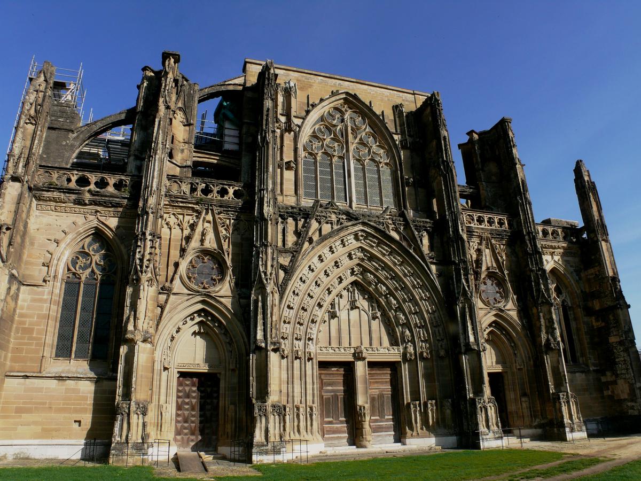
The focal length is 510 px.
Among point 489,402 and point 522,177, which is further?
point 522,177

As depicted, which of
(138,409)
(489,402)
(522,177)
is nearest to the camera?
(138,409)

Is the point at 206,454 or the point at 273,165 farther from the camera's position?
the point at 273,165

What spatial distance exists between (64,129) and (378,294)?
13065 millimetres

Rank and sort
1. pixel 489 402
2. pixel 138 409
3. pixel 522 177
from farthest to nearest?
pixel 522 177
pixel 489 402
pixel 138 409

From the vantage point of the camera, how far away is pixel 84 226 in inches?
648

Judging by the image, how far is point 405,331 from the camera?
742 inches

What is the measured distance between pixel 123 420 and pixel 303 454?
5383 millimetres

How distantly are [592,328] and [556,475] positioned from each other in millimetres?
12479

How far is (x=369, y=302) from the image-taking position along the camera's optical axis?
1922 cm

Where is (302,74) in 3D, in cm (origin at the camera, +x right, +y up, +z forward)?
(-79, 730, 2223)

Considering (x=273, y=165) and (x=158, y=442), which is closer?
(x=158, y=442)

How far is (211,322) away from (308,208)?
5567 millimetres

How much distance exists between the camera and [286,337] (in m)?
16.9

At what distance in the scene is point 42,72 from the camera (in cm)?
1770

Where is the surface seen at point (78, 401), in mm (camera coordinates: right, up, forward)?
(-6963, -4614, 14516)

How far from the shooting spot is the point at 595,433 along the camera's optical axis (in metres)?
19.5

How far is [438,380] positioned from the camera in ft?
59.4

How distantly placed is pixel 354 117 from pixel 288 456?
14.4 m

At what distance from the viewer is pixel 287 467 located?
42.3 ft

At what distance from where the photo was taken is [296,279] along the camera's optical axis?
17.7 m

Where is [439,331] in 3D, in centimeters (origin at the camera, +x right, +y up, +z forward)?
(442, -339, 1878)

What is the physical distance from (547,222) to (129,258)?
18396 mm
